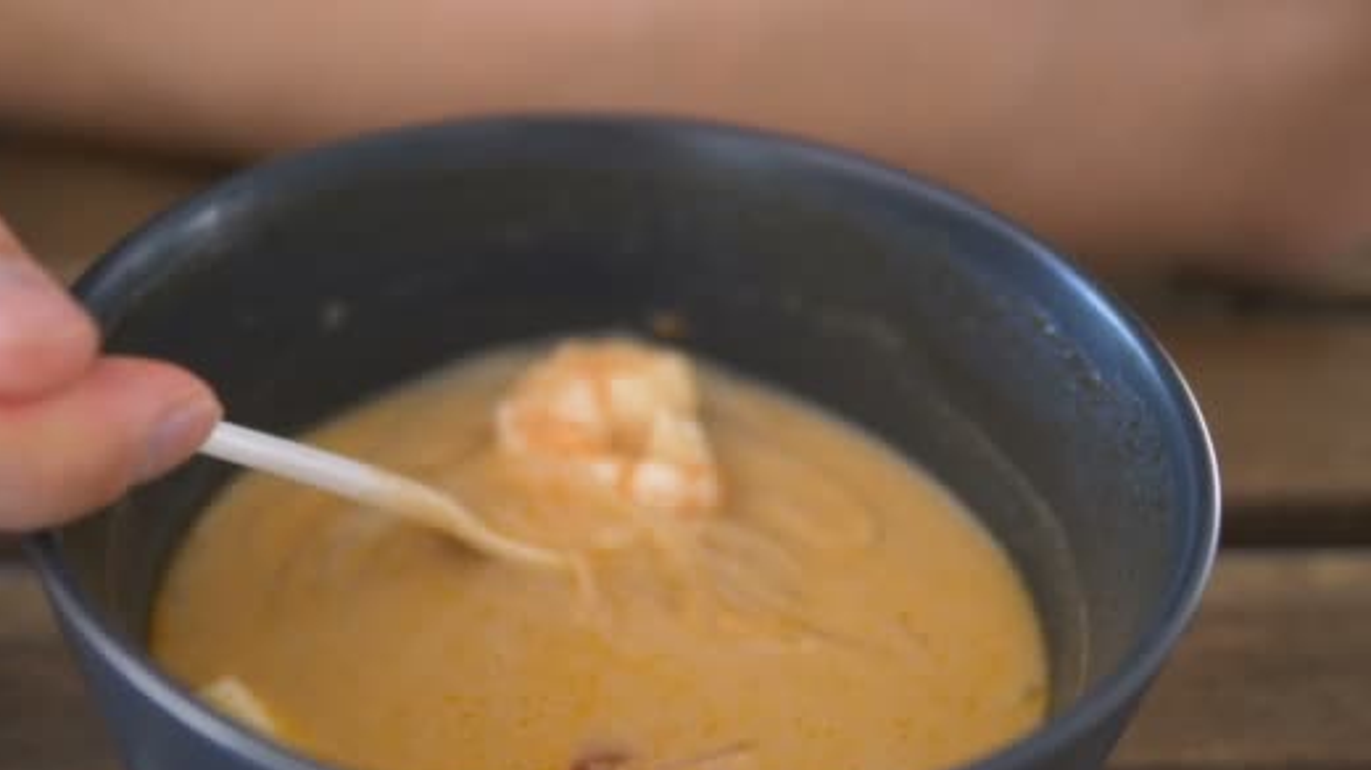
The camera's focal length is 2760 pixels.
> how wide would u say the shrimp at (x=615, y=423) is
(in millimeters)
Roughly 20 millimeters
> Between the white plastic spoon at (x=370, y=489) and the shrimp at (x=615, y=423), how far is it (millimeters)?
Roughly 49 millimeters
